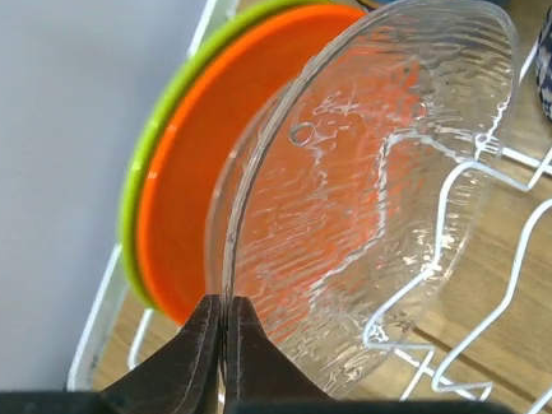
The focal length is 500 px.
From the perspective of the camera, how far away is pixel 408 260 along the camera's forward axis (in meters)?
0.21

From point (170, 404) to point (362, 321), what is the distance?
14.4 centimetres

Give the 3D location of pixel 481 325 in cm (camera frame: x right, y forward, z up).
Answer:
(10.5, 25.6, -6.1)

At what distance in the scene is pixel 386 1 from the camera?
0.627 ft

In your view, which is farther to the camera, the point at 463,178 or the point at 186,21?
the point at 186,21

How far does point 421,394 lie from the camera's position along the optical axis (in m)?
0.27

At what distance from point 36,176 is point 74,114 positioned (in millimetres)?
46

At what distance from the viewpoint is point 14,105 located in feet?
0.89

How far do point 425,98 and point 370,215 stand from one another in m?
0.05

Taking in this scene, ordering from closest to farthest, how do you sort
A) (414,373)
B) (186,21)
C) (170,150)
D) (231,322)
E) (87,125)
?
(231,322) → (170,150) → (414,373) → (87,125) → (186,21)

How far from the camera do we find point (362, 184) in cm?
18.7

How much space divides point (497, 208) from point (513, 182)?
0.01m

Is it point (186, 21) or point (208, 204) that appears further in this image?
point (186, 21)

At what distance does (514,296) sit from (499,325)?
1.7 cm

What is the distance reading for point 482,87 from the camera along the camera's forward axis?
19.6cm

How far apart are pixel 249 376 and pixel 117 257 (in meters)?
0.32

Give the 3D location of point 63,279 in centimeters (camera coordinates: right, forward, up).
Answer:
(-16.2, 36.9, -5.5)

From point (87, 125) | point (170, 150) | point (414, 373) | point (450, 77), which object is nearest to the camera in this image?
point (170, 150)

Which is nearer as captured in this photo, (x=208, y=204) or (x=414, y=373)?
(x=208, y=204)

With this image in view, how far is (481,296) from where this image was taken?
0.26 m

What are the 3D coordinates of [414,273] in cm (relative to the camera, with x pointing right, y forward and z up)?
(6.0, 21.7, -2.9)

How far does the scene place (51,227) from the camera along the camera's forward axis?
33.3 cm

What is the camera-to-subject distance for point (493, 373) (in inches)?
9.99
